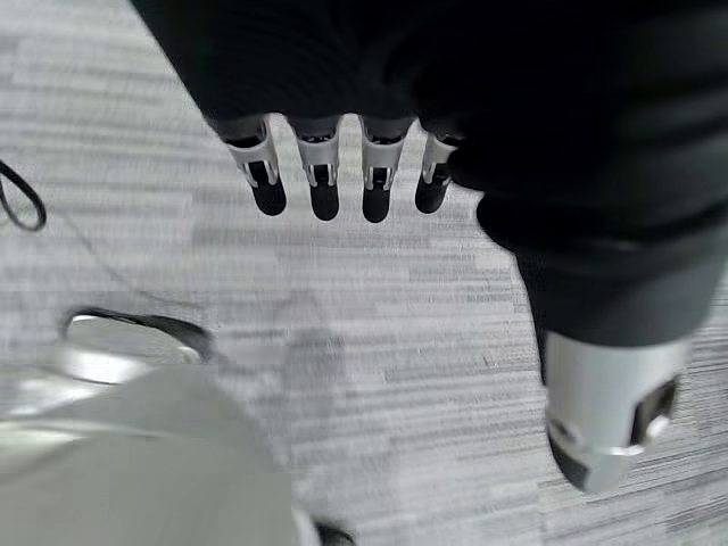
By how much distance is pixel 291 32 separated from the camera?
0.212 ft

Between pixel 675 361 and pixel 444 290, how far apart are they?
61.5 centimetres

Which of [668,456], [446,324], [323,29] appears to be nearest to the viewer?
[323,29]

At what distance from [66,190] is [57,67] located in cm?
20.3

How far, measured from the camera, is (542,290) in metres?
0.065

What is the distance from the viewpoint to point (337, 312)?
2.025ft

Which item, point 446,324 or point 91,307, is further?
point 446,324

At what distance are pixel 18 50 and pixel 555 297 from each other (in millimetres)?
844

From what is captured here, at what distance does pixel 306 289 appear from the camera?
0.608m

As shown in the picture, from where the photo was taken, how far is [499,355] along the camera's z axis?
693 mm

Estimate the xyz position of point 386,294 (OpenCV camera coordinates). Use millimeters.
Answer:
(26, 2, 644)

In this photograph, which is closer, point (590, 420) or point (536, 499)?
point (590, 420)

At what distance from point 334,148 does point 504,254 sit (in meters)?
0.640

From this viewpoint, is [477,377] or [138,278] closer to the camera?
[138,278]

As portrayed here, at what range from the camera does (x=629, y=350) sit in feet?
0.205

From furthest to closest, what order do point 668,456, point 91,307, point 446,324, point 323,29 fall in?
point 668,456, point 446,324, point 91,307, point 323,29

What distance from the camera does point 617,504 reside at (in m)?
0.729

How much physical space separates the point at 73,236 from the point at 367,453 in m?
0.571

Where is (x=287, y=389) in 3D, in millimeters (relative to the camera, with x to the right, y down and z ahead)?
(-138, 159, 582)

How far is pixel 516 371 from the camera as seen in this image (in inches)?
27.53

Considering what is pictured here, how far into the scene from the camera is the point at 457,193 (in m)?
0.712

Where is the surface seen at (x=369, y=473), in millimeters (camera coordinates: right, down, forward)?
(-4, 306, 603)

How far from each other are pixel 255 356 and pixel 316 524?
28.8 centimetres
